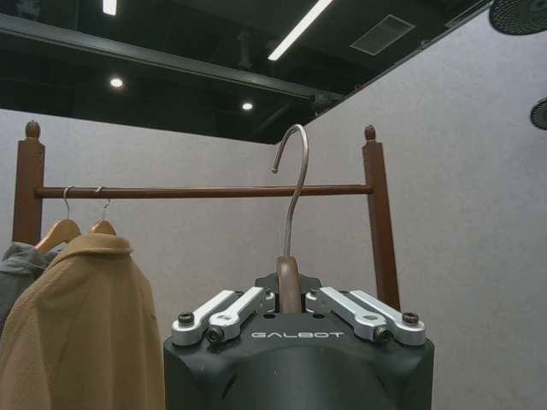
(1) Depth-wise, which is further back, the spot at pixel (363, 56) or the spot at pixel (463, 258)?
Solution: The spot at pixel (363, 56) sits farther back.
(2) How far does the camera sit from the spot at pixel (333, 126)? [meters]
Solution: 2.2 m or so.
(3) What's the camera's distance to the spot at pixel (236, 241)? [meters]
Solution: Estimated at 2.5 m.
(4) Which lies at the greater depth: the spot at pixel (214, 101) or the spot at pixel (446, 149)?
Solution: the spot at pixel (214, 101)
